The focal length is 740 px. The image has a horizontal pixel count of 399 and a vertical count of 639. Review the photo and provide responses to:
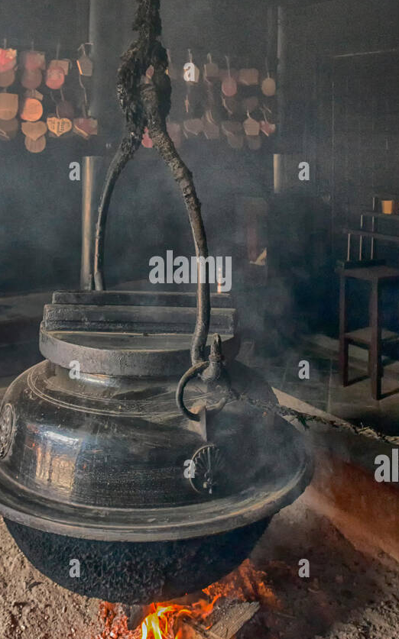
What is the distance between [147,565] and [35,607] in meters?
1.03

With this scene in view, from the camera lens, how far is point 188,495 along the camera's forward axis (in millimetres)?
2285

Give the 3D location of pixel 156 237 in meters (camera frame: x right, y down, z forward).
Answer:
(-0.53, -1.00, 8.95)

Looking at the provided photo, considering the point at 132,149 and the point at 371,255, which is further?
the point at 371,255

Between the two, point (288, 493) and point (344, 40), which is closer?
point (288, 493)

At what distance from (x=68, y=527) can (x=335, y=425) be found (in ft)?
4.20

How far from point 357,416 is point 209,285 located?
12.0 feet

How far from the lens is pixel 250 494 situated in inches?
93.6

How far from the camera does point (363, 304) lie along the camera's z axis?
7.96 metres

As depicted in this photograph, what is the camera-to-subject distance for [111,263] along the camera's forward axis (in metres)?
8.64

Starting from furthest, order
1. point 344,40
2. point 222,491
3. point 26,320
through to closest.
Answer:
point 344,40 > point 26,320 > point 222,491

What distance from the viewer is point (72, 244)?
27.4ft

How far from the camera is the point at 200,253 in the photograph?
7.14ft

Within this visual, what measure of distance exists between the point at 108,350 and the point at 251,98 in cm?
714

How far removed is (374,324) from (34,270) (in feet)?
13.0

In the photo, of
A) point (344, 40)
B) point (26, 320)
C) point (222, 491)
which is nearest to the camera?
point (222, 491)

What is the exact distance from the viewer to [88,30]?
8094 millimetres

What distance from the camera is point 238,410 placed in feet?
8.10

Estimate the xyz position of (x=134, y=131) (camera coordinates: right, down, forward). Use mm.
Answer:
(-213, -619, 2407)

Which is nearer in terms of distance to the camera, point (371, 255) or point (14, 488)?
point (14, 488)

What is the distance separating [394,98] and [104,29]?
3228mm

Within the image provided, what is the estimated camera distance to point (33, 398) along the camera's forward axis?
2.52 metres

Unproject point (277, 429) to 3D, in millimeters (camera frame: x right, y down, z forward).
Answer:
(275, 390, 2622)
